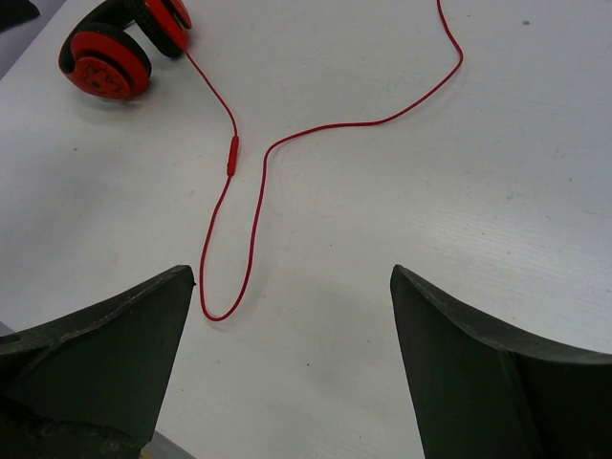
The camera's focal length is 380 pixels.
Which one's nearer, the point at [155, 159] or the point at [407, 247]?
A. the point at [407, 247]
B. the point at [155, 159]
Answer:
A. the point at [407, 247]
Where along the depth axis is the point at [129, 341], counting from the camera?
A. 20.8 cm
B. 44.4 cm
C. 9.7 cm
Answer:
C. 9.7 cm
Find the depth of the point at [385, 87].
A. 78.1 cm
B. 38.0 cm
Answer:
B. 38.0 cm
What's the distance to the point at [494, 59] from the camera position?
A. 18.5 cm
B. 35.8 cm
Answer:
B. 35.8 cm
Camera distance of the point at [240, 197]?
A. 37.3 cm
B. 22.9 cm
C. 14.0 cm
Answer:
A. 37.3 cm
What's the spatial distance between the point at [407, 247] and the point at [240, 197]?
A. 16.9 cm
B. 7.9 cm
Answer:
A. 16.9 cm
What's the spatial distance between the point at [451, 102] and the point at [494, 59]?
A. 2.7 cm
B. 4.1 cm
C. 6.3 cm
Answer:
C. 6.3 cm
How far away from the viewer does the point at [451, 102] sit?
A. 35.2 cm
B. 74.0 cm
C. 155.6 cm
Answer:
A. 35.2 cm
